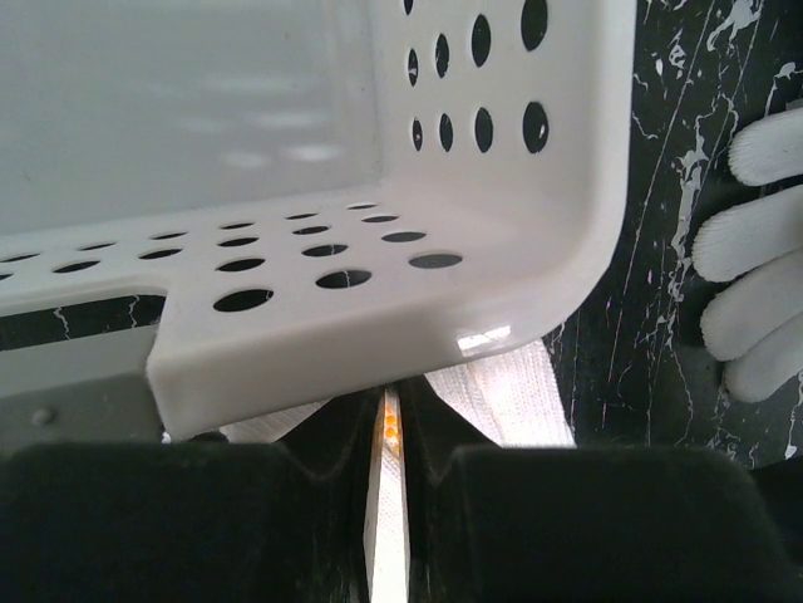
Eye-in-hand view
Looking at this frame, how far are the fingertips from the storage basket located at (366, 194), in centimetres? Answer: Close to 5.2 centimetres.
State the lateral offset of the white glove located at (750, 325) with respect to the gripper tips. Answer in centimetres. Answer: 14.2 centimetres to the right, roughly.
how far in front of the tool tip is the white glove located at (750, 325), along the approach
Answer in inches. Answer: Around 1.4 inches to go.
